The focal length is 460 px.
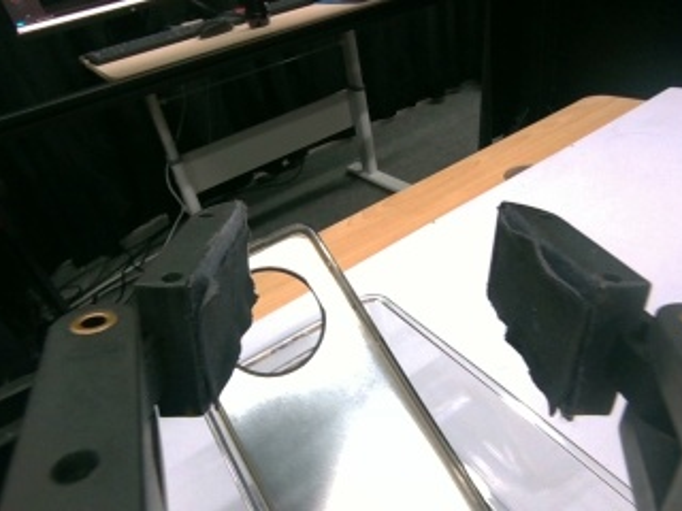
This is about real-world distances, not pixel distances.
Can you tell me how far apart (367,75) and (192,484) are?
7.577ft

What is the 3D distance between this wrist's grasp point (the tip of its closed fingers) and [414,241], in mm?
291

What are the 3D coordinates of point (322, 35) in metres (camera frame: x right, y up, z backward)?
(-0.043, 0.529, -1.106)

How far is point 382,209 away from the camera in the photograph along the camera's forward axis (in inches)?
19.40

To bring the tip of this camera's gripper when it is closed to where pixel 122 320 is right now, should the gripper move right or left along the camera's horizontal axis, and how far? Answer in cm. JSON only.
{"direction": "left", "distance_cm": 4.5}

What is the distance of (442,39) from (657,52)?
4.742ft

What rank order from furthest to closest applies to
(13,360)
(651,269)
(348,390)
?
1. (13,360)
2. (651,269)
3. (348,390)

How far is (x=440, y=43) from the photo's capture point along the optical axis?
7.982ft

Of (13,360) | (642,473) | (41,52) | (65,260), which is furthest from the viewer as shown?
(65,260)

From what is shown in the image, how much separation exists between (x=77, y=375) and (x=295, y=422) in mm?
147

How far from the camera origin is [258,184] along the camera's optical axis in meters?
2.149

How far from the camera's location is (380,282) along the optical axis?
36.2cm

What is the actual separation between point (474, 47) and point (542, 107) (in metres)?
1.293

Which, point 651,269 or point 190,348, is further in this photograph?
point 651,269

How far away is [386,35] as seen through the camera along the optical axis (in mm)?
2264

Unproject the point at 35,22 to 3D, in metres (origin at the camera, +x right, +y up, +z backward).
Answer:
(-0.811, 0.620, -1.216)

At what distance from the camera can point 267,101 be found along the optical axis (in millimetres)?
1906

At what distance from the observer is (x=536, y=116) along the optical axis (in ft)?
4.939

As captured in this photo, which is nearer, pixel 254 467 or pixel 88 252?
pixel 254 467

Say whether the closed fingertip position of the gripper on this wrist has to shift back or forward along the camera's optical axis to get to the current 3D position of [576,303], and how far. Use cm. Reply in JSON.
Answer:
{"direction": "back", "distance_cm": 3.6}

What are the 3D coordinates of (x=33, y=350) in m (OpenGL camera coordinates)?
(-0.856, -0.264, -1.274)

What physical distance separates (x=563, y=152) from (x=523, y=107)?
1149 millimetres

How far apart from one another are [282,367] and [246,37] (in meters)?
1.047

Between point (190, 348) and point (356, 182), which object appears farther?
point (356, 182)

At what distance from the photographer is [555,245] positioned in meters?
0.086

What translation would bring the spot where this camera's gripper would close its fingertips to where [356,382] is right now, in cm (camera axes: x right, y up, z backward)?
(-0.2, -5.5, -9.7)

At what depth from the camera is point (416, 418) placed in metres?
0.196
